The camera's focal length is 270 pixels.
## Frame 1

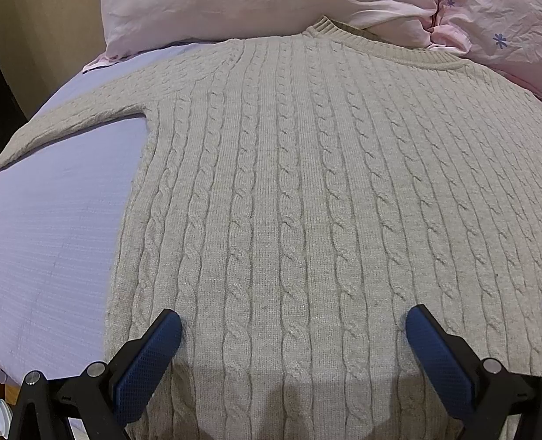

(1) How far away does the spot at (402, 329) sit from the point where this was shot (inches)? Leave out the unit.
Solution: 4.3
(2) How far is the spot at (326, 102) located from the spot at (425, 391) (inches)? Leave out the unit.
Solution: 8.5
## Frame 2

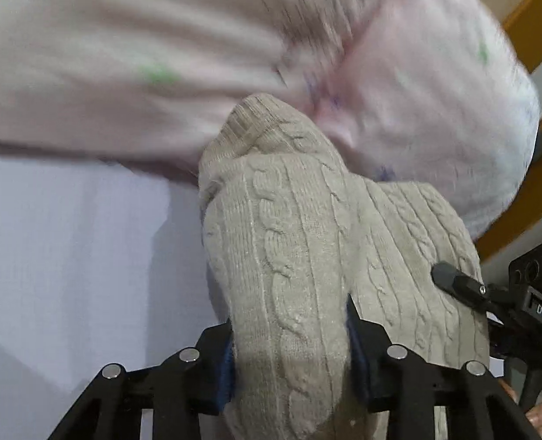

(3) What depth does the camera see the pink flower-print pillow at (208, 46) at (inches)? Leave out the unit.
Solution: 6.0
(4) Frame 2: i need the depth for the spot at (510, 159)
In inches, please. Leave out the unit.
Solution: 10.4
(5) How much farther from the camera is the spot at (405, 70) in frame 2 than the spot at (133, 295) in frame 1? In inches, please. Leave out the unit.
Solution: 3.1
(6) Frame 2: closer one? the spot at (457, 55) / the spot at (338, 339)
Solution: spot at (338, 339)
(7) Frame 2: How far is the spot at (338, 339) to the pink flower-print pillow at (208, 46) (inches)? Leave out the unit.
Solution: 7.3
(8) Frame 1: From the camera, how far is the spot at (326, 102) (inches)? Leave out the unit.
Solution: 8.2
